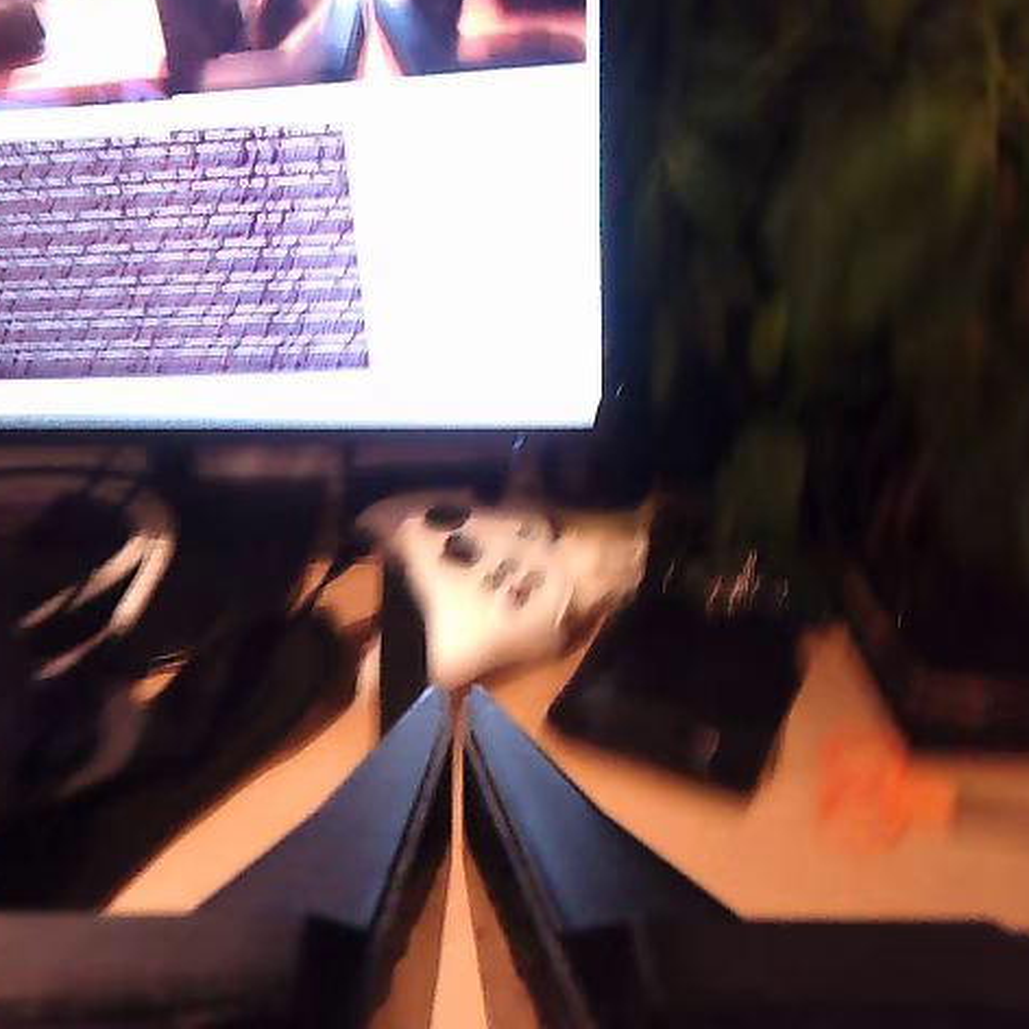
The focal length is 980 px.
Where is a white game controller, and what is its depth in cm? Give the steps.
Location: (504, 583)
Edges: (506, 511), (553, 654)
Apparent size = √((553 − 506)² + (654 − 511)²) = 151 px
Actual size ≈ 7.4 cm
Distance from the camera = focal length × actual size ÷ apparent size = 980 × 7.4 ÷ 151 = 48.0 cm
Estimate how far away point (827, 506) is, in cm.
45.5
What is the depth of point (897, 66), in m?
0.367
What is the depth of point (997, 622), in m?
0.431
